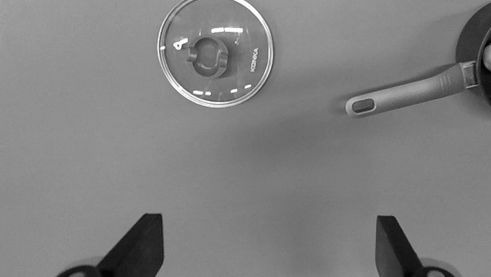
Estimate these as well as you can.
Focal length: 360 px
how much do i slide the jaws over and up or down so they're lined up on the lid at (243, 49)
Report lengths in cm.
6.6cm left, 8.3cm up
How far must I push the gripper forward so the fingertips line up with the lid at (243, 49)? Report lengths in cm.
~38.2cm
